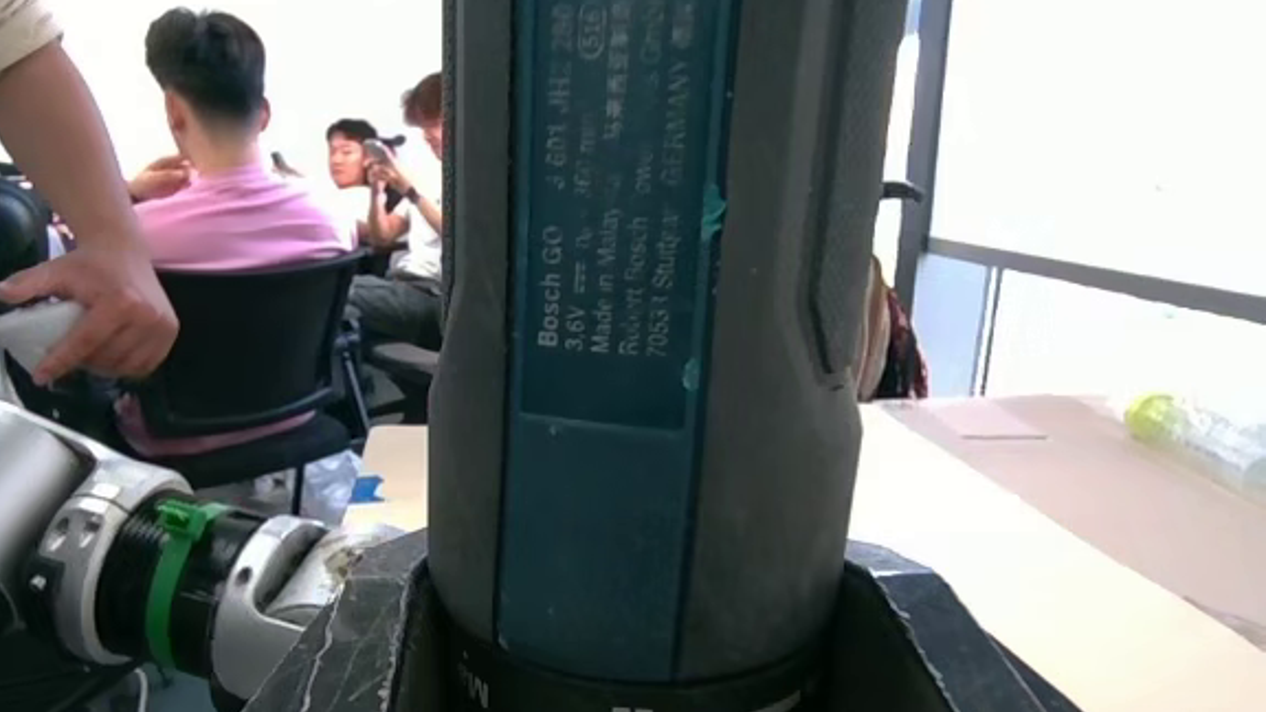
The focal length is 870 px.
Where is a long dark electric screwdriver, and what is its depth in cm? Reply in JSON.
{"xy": [667, 99], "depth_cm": 5.8}
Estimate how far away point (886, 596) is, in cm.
7.3
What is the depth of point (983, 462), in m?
0.564
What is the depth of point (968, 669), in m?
0.065
